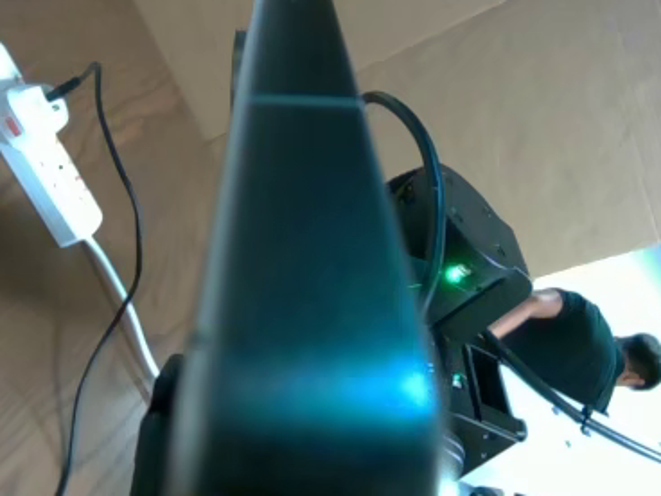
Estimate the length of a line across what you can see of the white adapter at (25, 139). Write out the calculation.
True size ≈ 7.0 cm
Opposite edges: (2, 155), (67, 114)
Size in pixels = √((67 − 2)² + (155 − 114)²) = 77 px
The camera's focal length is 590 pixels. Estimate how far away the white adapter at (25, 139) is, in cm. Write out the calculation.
Depth = focal length × true size / size in pixels = 590 × 7.0 / 77 = 53.6 cm
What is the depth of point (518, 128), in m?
0.825
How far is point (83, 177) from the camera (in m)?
0.637
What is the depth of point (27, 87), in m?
0.518
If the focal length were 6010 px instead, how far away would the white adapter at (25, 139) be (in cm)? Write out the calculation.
Depth = focal length × true size / size in pixels = 6010 × 7.0 / 77 = 546.4 cm
